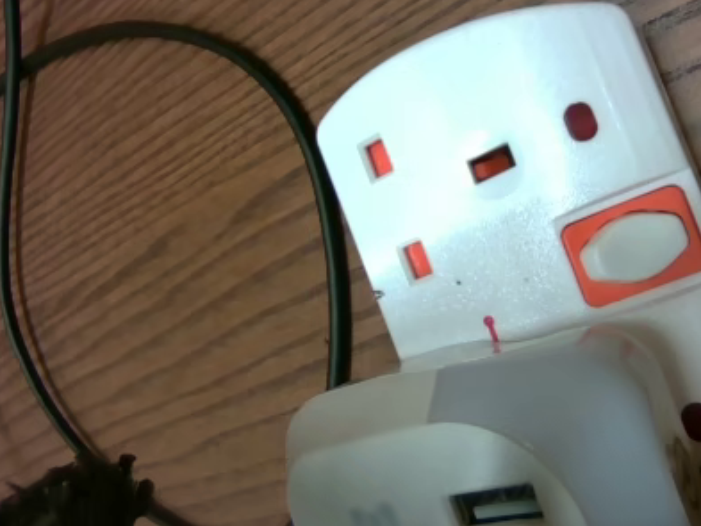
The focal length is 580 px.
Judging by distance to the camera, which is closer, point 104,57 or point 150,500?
point 104,57

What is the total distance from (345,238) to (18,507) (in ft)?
0.32

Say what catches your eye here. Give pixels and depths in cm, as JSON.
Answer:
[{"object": "charger", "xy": [537, 419], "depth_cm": 7.4}, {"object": "socket", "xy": [527, 82], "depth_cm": 9.9}, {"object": "wrong switch", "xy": [630, 252], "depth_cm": 9.4}]

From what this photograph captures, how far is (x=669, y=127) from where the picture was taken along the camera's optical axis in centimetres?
9.3

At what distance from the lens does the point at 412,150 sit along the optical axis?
0.374 feet

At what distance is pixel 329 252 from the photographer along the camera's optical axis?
15.8 cm

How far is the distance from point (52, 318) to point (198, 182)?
0.344 feet

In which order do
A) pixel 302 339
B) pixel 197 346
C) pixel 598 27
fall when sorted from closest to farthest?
pixel 598 27 < pixel 302 339 < pixel 197 346

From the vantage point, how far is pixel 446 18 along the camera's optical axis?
13.3 cm

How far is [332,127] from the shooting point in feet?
0.41

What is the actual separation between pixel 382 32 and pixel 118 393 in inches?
6.53

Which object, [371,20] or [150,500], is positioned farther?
[150,500]

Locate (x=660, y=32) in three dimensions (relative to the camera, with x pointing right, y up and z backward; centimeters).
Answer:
(6.1, 4.5, -10.8)

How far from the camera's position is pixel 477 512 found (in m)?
0.08

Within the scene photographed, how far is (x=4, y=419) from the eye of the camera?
28.3 centimetres

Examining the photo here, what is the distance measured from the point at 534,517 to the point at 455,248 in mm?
52

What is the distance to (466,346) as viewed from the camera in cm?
11.1

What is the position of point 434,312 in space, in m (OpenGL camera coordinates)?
(0.017, -0.010, -0.116)
